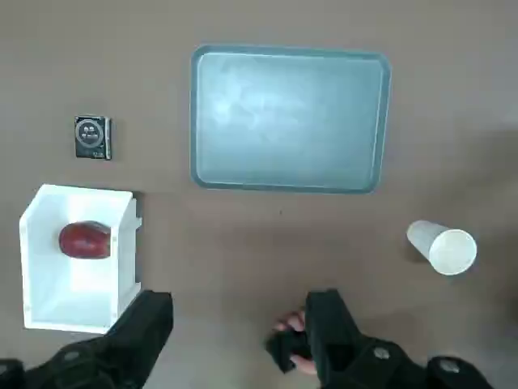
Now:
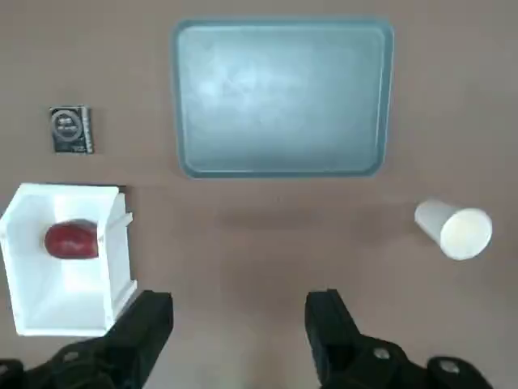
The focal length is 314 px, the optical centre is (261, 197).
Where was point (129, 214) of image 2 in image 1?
[139, 219]
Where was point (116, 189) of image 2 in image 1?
[131, 194]
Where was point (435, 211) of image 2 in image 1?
[426, 230]
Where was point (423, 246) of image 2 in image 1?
[414, 264]
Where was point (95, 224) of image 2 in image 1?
[107, 226]
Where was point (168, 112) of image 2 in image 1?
[183, 126]
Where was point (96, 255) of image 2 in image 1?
[108, 255]
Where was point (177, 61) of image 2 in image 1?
[195, 82]
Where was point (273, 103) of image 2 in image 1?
[280, 124]
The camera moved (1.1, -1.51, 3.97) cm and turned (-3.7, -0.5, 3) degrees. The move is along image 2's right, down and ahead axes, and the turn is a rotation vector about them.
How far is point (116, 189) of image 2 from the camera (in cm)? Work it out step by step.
Same point in image 1: (131, 194)
Lens distortion: small
With the camera's turn undone = (131, 194) rotated by (3.7, 0.5, -3) degrees = (133, 180)
Disparity in x = 133 - 116 = 17 px
Pixels from centre = 133 - 261 = -128 px
Depth = (focal length * move right - pixels from centre * move ahead) / disparity = (314 * 1.1 - (-128) * 3.97) / 17 = (345.4 - (-508.16)) / 17 = 853.56 / 17 = 50.2 cm
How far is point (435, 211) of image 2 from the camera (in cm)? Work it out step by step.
Same point in image 1: (426, 230)
Lens distortion: small
With the camera's turn undone = (426, 230) rotated by (3.7, 0.5, -3) degrees = (430, 201)
Disparity in y = 201 - 211 = -10 px
Pixels from centre = 201 - 197 = 4 px
Depth = (focal length * move down - pixels from centre * move ahead) / disparity = (314 * (-1.51) - 4 * 3.97) / (-10) = (-474.14 - 15.88) / (-10) = -490.02 / (-10) = 49.0 cm
